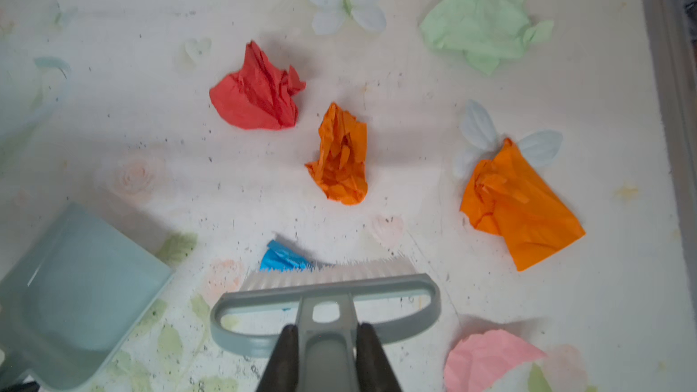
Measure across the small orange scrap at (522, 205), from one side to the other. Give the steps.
Actual size ≈ 7.7 cm
Opposite edges: (488, 233), (547, 185)
Size in pixels = √((547 - 488)² + (233 - 185)²) = 76 px
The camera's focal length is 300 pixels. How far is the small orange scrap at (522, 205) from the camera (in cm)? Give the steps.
Distance from the camera = focal length · actual size / size in pixels = 300 · 7.7 / 76 = 30.4 cm
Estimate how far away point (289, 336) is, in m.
0.083
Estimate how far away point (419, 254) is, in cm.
30.4
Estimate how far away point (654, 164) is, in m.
0.305
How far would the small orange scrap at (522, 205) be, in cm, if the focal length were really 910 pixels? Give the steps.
Distance from the camera = focal length · actual size / size in pixels = 910 · 7.7 / 76 = 92.2 cm
